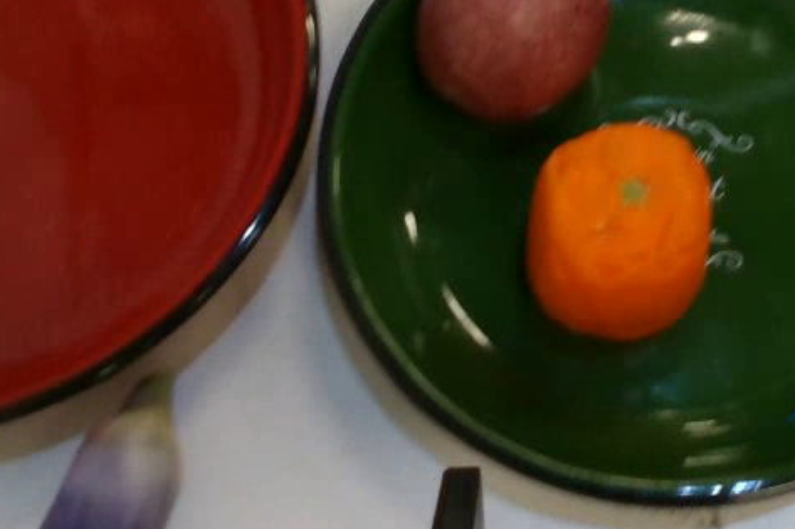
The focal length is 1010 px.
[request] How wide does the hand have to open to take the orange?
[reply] 5 centimetres
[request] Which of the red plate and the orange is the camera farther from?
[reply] the red plate
